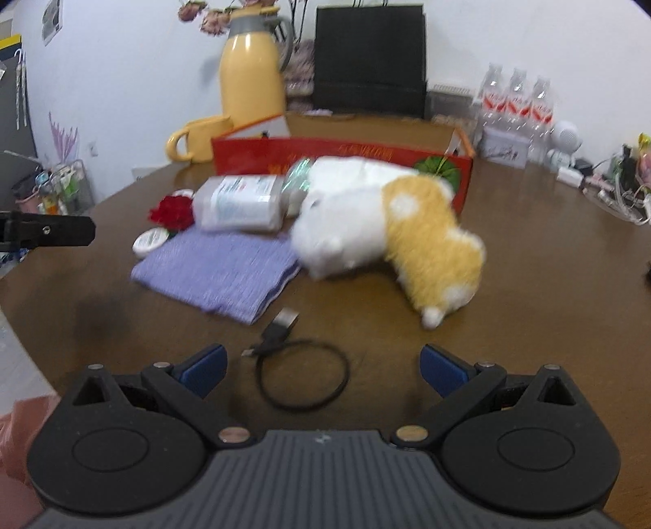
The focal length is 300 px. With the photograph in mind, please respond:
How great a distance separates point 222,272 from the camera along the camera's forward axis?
22.8 cm

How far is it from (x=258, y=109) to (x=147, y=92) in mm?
766

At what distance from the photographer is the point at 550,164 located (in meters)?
0.542

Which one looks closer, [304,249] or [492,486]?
[492,486]

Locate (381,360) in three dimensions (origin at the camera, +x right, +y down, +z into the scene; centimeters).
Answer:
(3.3, 5.1, 17.1)

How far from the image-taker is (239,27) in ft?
1.457

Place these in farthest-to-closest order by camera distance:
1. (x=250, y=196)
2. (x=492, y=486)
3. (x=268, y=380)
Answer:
(x=250, y=196) → (x=268, y=380) → (x=492, y=486)

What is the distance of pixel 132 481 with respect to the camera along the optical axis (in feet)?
0.115

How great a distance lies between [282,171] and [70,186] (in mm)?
1588

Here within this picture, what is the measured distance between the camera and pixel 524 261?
0.246 meters

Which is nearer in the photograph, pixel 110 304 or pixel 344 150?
pixel 110 304

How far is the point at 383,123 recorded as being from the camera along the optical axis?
0.478 meters

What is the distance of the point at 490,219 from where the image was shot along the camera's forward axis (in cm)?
31.2

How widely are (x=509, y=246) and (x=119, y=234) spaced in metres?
0.440

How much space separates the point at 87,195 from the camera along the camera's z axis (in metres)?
1.371

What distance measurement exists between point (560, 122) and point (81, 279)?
2.977 ft

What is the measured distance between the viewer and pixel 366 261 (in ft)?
0.684

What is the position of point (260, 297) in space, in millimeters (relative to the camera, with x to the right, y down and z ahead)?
(-43, 16, 198)

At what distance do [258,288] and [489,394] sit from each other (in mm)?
164

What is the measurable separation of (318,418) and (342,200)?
0.461 ft

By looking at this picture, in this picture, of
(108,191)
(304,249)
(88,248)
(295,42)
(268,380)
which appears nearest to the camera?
(268,380)

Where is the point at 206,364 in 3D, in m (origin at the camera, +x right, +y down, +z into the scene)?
(-0.046, 0.036, 0.108)

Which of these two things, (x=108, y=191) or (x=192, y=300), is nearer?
(x=192, y=300)
